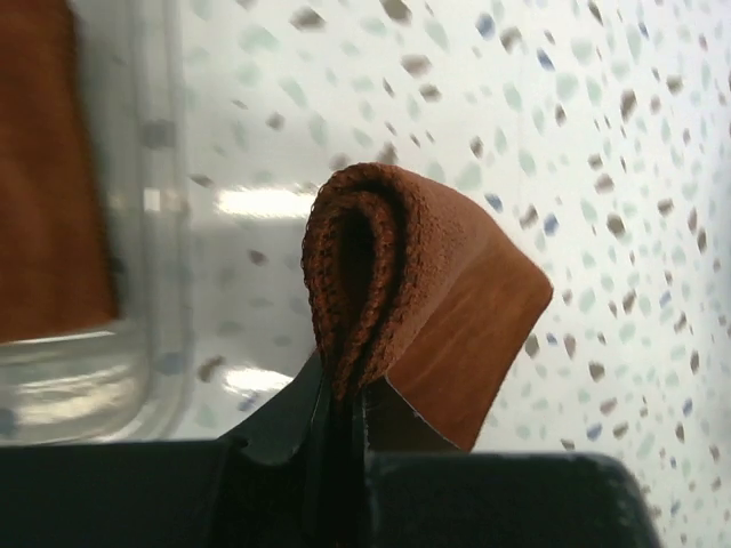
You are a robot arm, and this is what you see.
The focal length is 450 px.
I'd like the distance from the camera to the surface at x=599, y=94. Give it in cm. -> 36.2 cm
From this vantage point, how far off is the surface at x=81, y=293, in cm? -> 22.6 cm
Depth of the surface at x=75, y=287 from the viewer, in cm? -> 22.5 cm
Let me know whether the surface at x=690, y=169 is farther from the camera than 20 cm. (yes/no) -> Yes
